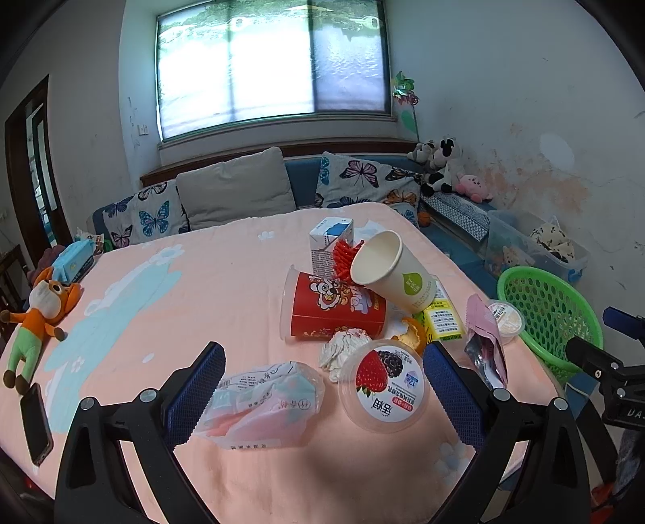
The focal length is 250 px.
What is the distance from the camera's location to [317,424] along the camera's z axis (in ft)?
0.685

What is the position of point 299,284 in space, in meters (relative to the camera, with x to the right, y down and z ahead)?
(-0.024, 0.011, 0.270)

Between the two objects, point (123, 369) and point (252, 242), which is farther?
point (252, 242)

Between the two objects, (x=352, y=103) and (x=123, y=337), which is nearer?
(x=123, y=337)

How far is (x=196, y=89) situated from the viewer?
1447mm

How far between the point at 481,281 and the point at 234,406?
982 millimetres

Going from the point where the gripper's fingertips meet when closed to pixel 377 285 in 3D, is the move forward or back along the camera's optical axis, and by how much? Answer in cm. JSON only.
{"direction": "forward", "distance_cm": 10.6}

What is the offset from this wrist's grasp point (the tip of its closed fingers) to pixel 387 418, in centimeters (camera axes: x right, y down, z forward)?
(5.7, 9.0, 5.5)

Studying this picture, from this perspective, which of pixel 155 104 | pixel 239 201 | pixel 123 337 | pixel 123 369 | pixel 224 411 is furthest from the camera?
pixel 155 104

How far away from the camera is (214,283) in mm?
419

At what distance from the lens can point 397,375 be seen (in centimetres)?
21.1

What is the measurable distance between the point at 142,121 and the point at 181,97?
440mm

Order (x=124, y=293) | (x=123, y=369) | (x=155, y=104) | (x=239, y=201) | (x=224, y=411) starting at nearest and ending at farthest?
1. (x=224, y=411)
2. (x=123, y=369)
3. (x=124, y=293)
4. (x=239, y=201)
5. (x=155, y=104)

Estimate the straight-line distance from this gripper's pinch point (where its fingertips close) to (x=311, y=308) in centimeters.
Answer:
13.1

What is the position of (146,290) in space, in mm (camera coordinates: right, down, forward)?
(-354, 33, 410)

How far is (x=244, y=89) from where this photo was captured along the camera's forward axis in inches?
61.27

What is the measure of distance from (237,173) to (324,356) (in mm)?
1154

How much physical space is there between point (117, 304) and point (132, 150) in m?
1.472

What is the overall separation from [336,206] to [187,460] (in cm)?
124.9

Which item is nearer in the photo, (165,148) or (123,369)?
(123,369)

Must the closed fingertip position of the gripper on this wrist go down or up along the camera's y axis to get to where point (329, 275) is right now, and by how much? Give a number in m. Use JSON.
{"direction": "up", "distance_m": 0.033}

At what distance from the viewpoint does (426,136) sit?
1482mm

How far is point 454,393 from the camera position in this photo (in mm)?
76

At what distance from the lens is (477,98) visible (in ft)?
2.990

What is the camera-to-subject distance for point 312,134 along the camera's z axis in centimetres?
181.7

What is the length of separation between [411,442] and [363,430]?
1.93 inches

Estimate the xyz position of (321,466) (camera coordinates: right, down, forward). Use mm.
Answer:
(0, 170, 172)
